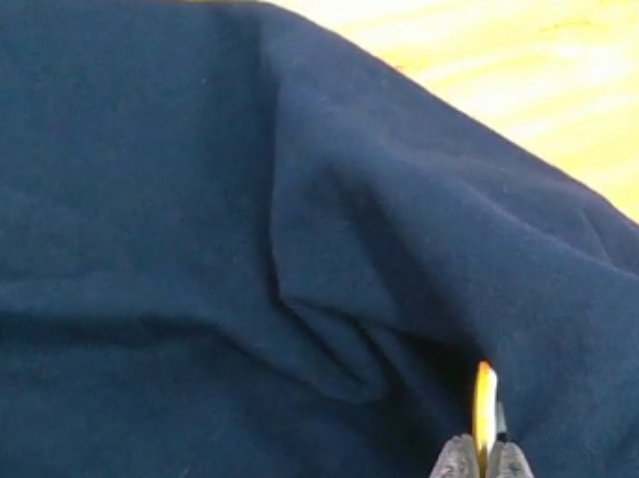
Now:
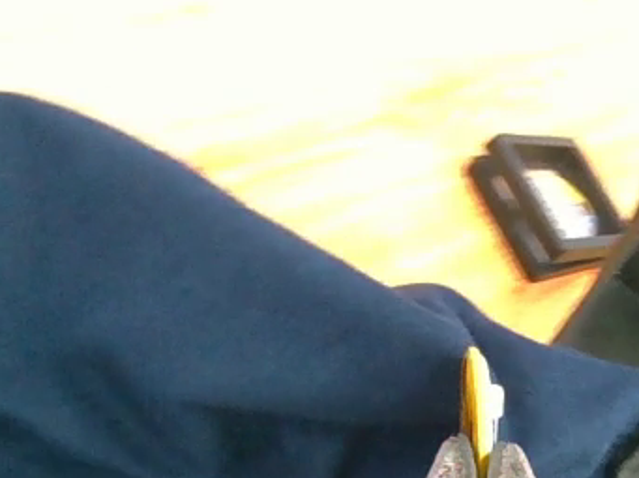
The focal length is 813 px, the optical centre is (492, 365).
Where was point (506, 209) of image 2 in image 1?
out of view
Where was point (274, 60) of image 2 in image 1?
out of view
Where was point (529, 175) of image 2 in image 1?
out of view
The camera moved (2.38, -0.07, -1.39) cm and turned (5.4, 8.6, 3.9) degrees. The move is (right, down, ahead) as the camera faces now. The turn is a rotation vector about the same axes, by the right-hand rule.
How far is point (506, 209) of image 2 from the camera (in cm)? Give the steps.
In image 1: out of view, so can't triangulate
Depth ≈ 39.1 cm
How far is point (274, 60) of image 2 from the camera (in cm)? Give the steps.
In image 1: out of view, so can't triangulate
Depth ≈ 36.8 cm
